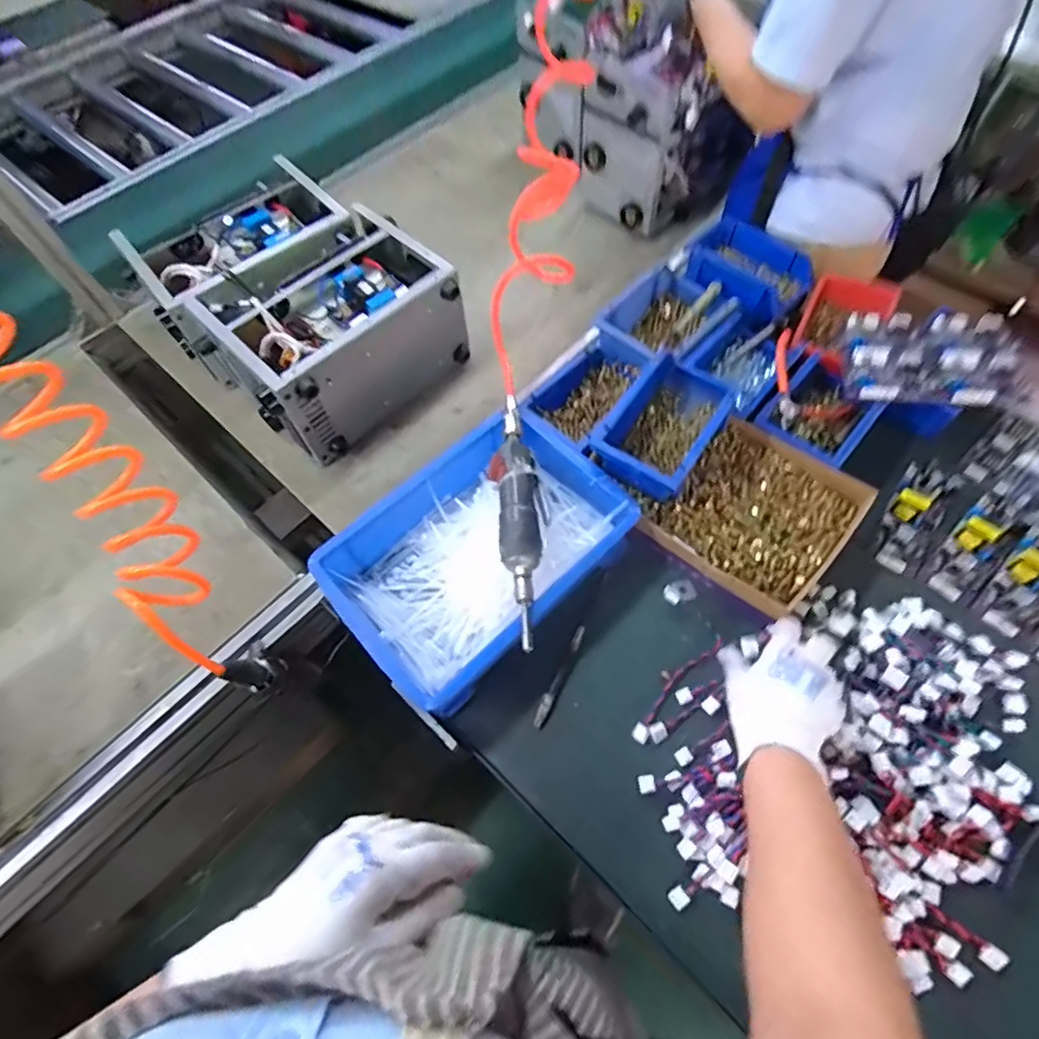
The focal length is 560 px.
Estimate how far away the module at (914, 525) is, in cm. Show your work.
Edge pixels: (939, 466), (890, 570)
Actual size across the line of sight ≈ 12.6 cm
Size in pixels = √((939 − 890)² + (570 − 466)²) = 115 px
Depth = focal length × actual size / size in pixels = 560 × 12.6 / 115 = 61.4 cm
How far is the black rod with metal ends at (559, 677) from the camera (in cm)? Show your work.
Edge pixels: (584, 626), (535, 728)
Actual size across the line of sight ≈ 11.6 cm
Size in pixels = √((584 − 535)² + (728 − 626)²) = 113 px
Depth = focal length × actual size / size in pixels = 560 × 11.6 / 113 = 57.5 cm
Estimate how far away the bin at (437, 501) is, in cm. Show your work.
Edge pixels: (374, 662), (582, 456)
Actual size across the line of sight ≈ 31.7 cm
Size in pixels = √((582 − 374)² + (662 − 456)²) = 293 px
Depth = focal length × actual size / size in pixels = 560 × 31.7 / 293 = 60.6 cm
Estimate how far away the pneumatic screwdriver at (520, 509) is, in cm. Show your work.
Edge pixels: (516, 407), (522, 649)
Actual size across the line of sight ≈ 24.7 cm
Size in pixels = √((522 − 516)² + (649 − 407)²) = 242 px
Depth = focal length × actual size / size in pixels = 560 × 24.7 / 242 = 57.2 cm
